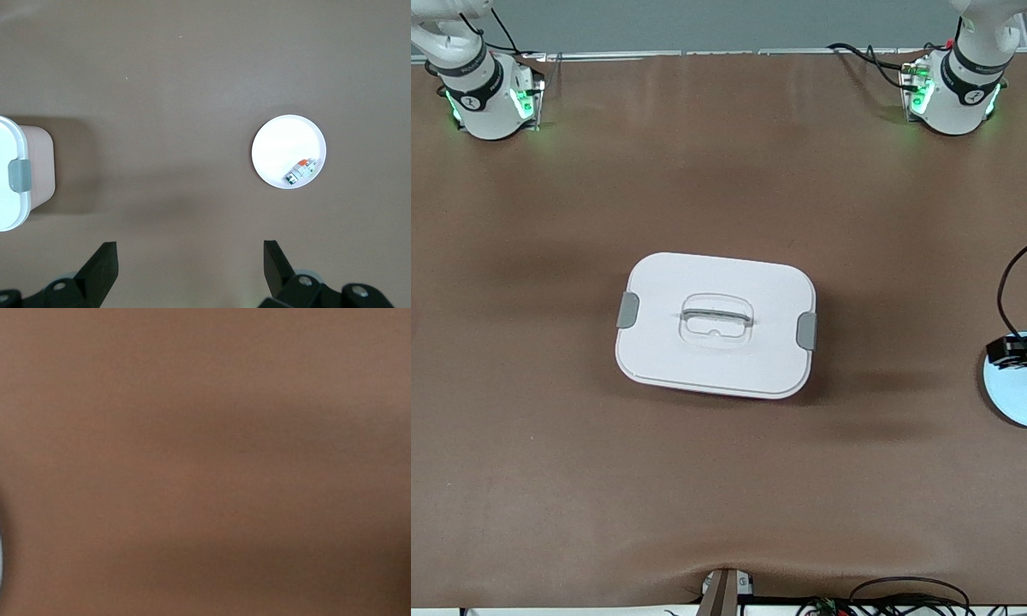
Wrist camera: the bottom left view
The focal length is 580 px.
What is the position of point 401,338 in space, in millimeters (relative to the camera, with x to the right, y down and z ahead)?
(120, -76, 398)

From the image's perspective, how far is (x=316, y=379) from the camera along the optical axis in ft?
1.28

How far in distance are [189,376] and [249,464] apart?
0.07 metres

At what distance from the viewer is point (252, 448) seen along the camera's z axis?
38.9cm

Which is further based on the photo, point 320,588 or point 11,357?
point 320,588

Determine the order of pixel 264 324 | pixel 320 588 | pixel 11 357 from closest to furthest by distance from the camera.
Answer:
pixel 11 357
pixel 264 324
pixel 320 588

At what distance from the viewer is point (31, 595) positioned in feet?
1.23

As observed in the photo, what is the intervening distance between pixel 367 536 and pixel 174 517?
13.1 cm

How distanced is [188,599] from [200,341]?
169 millimetres

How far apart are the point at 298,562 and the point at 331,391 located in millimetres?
113

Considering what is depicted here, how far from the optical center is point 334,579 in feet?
1.34

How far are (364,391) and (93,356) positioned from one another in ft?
0.57

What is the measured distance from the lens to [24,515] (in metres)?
0.37

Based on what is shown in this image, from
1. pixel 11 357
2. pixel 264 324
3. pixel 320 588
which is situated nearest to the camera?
pixel 11 357

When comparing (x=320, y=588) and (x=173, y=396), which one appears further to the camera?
(x=320, y=588)

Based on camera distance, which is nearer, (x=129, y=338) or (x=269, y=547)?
(x=129, y=338)

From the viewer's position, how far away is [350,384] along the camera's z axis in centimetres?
39.6

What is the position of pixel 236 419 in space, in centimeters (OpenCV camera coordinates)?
(1.8, -2.7, 38.5)

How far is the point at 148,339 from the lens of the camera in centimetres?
37.0

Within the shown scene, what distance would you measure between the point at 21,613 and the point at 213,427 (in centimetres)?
18.0

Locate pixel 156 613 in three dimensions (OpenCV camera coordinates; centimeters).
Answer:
(-3.3, 10.4, 39.0)

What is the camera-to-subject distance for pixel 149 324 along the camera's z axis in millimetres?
369

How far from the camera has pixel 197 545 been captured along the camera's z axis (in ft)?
1.28
